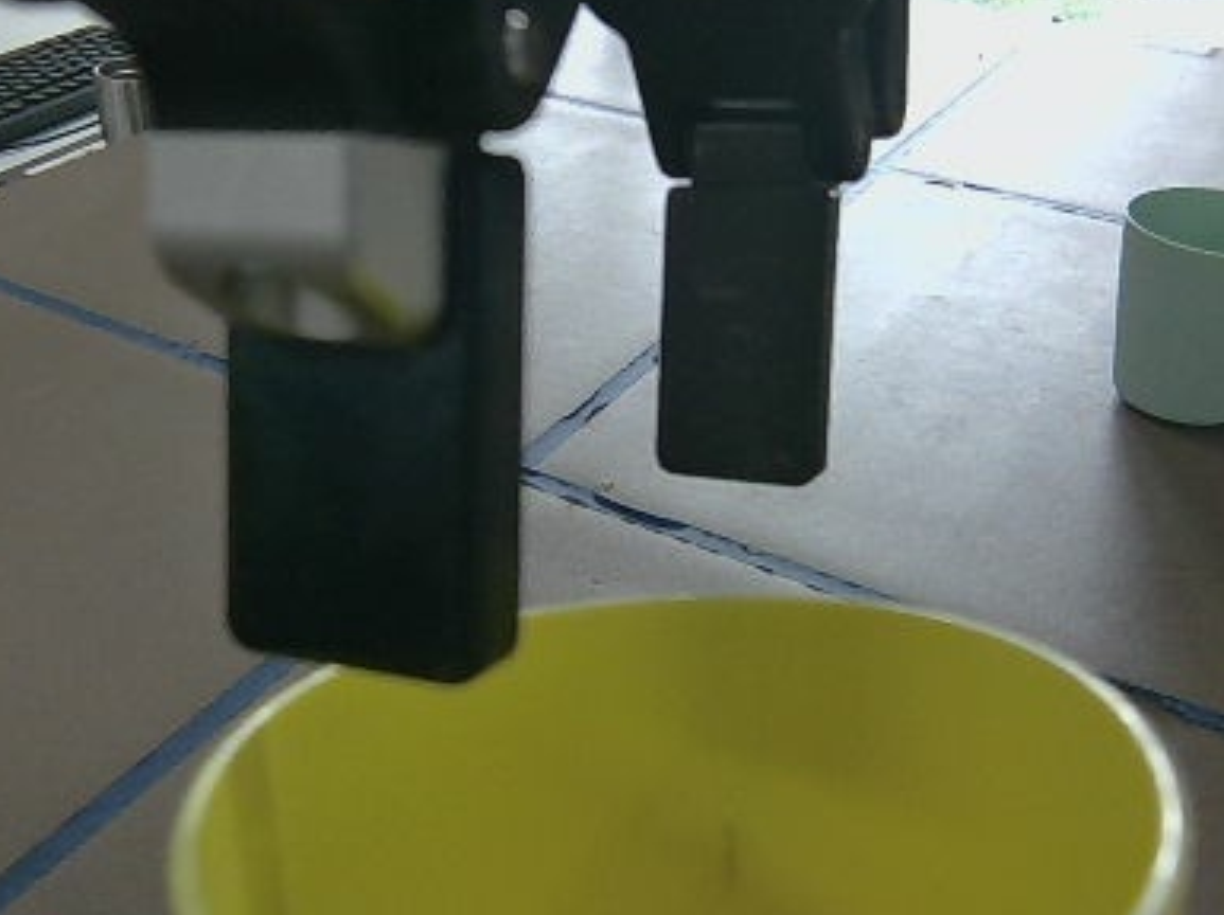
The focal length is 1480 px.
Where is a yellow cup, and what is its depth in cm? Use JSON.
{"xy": [720, 859], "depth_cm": 15.0}
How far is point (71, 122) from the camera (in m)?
1.183
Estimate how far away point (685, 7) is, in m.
0.217
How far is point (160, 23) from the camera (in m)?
0.123
